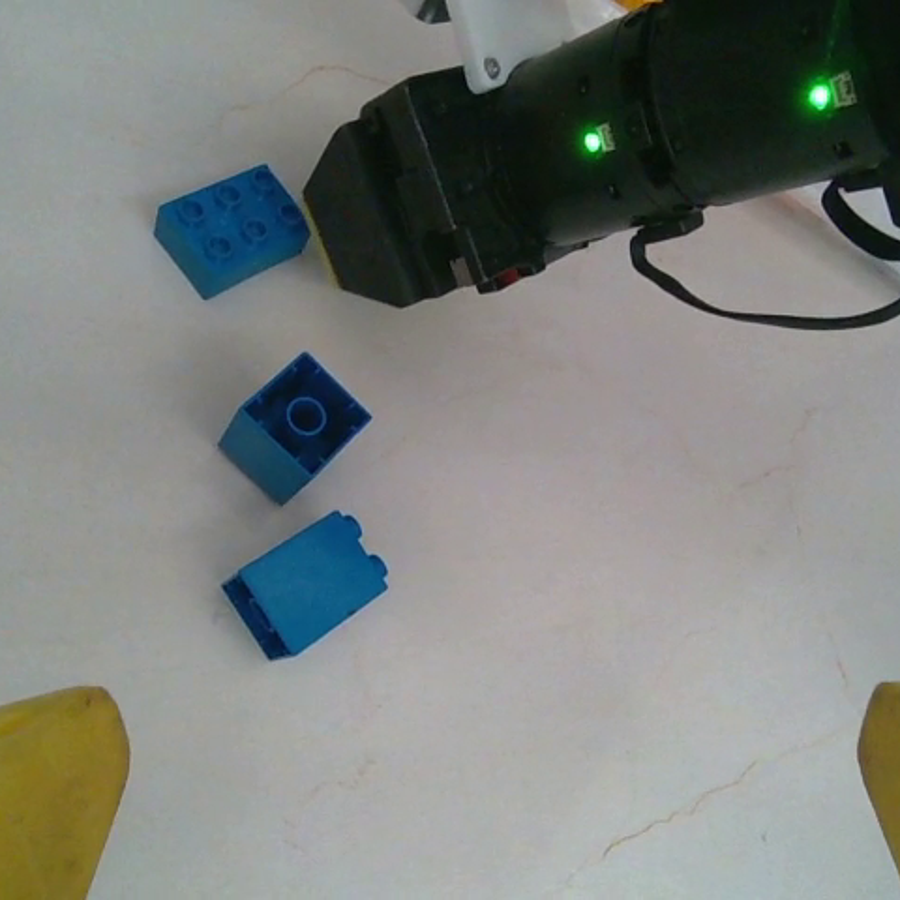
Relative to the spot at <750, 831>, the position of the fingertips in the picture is higher.
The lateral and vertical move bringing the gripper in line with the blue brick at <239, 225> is 9.2 cm left and 2.9 cm up.
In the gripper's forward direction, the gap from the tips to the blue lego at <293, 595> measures 11.7 cm.
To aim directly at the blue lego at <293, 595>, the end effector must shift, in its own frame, down.
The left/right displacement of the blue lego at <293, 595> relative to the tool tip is 6.0 cm left.
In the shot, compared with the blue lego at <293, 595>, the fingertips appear lower.
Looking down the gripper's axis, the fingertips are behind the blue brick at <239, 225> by 21.0 cm.
